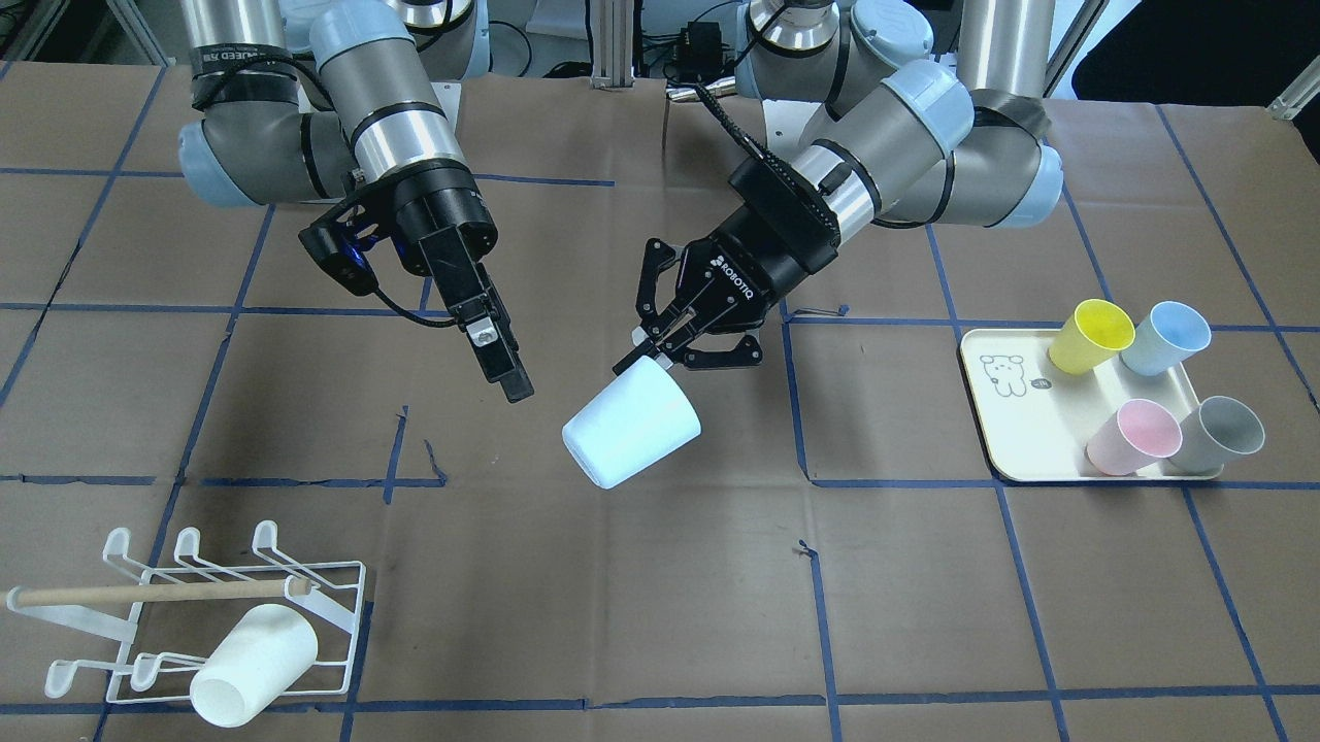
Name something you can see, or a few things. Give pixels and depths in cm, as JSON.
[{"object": "aluminium frame post", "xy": [612, 21], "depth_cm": 109.2}]
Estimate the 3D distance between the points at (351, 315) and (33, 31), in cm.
231.7
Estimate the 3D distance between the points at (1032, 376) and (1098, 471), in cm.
14.3
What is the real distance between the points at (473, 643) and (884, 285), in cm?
71.2
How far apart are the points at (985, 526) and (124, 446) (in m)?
1.02
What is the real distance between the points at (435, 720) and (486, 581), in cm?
14.2
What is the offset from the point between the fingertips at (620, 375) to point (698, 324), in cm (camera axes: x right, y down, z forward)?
6.0, -3.9, -1.6
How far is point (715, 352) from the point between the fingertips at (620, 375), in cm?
7.5
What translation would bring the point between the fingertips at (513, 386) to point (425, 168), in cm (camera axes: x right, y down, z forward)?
-6.3, -16.0, -0.4
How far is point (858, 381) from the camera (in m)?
0.94
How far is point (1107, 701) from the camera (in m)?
0.76
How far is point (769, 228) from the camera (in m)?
0.52
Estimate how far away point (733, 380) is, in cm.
93.3
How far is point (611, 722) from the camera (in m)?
0.72
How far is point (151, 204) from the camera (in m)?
1.03
